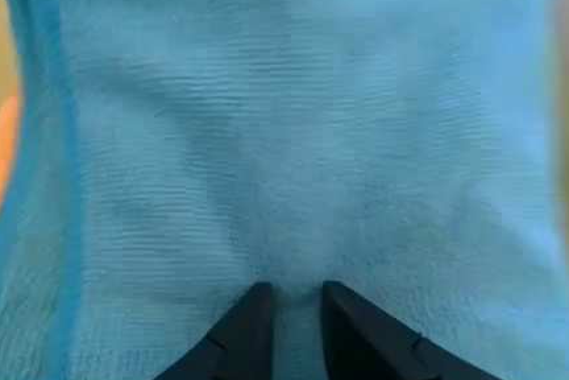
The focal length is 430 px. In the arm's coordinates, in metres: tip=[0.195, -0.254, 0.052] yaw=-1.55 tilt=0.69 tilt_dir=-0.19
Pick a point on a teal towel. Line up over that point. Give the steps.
Teal towel: pixel (287, 260)
Where the gripper would land: (291, 307)
Error right in the image ≈ -0.001 m
Error up in the image ≈ 0.013 m
Image right, in the arm's axes = (cos(yaw), sin(yaw)) = (cos(-1.55), sin(-1.55)) = (0.021, -1.000)
Image up, in the arm's axes = (-sin(yaw), cos(yaw)) = (1.000, 0.021)
Move = error right × image right + error up × image up = -0.001 × (0.021, -1.000) + 0.013 × (1.000, 0.021) = (0.013, 0.001) m
Goal = tip + move = (0.195, -0.254) + (0.013, 0.001) = (0.208, -0.253) m
Length of the move = √(0.013² + 0.001²) = 0.013 m
Already lined up (within 0.02 m)? 0.013 < 0.02, so yes
